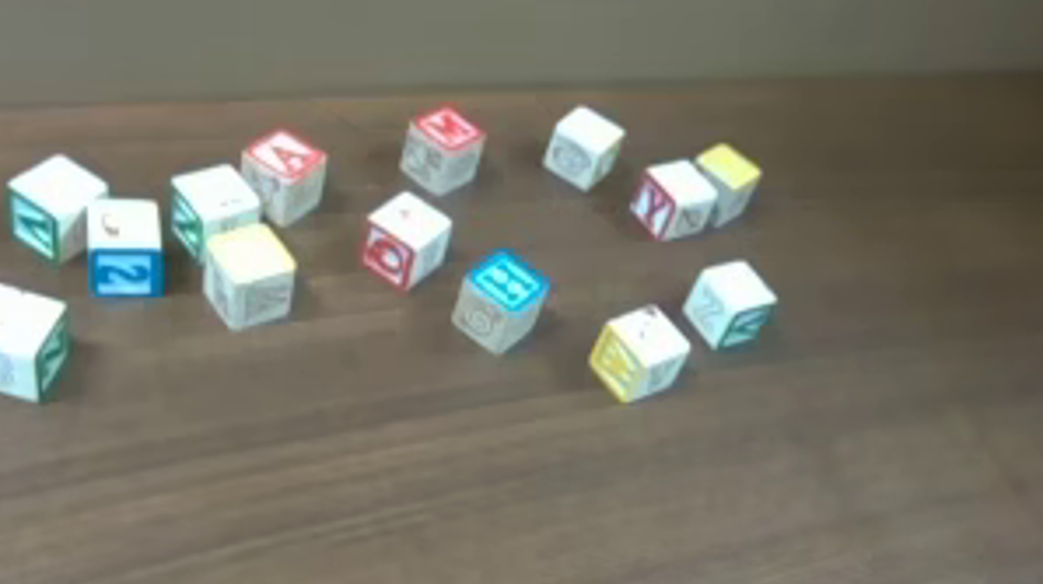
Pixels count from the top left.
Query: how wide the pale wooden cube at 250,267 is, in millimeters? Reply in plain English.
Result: Edge to edge, the pale wooden cube at 250,267 spans 41 mm.
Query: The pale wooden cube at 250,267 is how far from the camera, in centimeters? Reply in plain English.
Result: Measured from the camera, the pale wooden cube at 250,267 is 49.2 cm away.
